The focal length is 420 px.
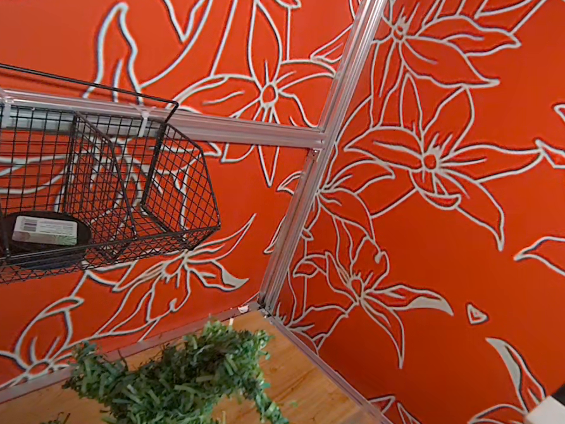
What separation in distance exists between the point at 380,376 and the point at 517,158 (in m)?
0.507

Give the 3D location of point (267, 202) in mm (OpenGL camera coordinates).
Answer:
(-20, 19, -920)

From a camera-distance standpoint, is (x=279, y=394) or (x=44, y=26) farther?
(x=279, y=394)

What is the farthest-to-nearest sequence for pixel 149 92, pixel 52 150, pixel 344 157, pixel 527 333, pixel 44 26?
1. pixel 344 157
2. pixel 527 333
3. pixel 149 92
4. pixel 52 150
5. pixel 44 26

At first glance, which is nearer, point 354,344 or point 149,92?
point 149,92

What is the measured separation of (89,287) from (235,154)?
29.7 cm

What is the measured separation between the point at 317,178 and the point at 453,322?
406 mm

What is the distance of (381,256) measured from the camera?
0.860 m

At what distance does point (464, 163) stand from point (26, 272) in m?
0.643

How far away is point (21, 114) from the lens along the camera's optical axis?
0.514 meters

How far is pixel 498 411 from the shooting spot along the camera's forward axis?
0.718 m

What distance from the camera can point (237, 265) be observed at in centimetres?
94.8

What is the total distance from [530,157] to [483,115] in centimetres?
10.9

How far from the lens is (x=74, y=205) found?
2.082 feet

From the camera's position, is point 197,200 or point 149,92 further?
point 197,200

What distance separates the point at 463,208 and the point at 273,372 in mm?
467

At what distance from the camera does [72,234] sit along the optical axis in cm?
52.9

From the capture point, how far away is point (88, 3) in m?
0.530

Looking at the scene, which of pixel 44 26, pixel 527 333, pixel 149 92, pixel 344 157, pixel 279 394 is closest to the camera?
pixel 44 26

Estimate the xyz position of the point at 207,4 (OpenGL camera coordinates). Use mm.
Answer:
(-95, 267, -616)

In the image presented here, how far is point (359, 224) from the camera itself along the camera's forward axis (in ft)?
2.929

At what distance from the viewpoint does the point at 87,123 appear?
543 mm

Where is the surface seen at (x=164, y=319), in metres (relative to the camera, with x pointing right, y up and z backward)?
(-0.209, -0.190, -0.872)
